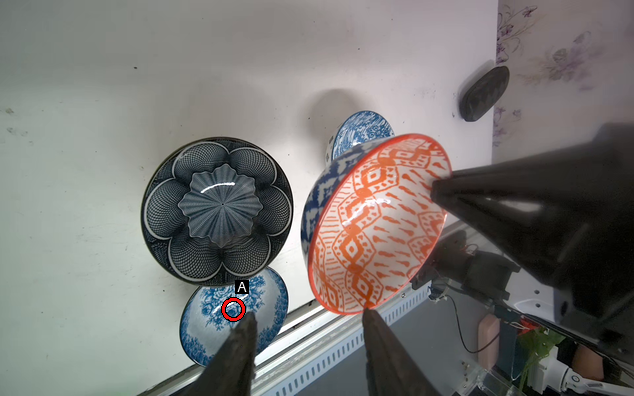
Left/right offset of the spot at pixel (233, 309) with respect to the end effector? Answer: left by 0.105 m
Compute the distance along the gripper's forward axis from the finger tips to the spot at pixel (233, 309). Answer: around 0.138 m
